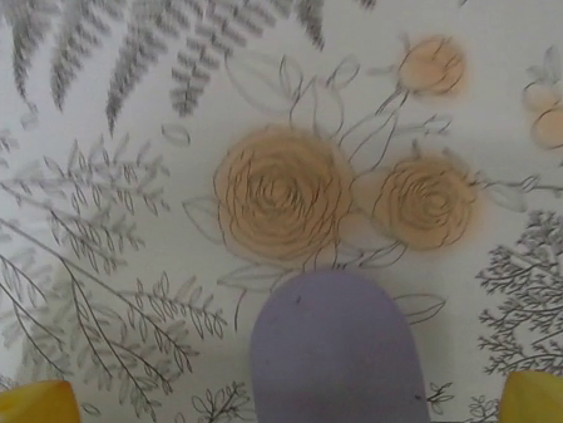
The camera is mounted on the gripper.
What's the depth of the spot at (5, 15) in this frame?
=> about 6.1 inches
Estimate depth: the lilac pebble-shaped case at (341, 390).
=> about 5.2 inches
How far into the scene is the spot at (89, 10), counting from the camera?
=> about 6.0 inches
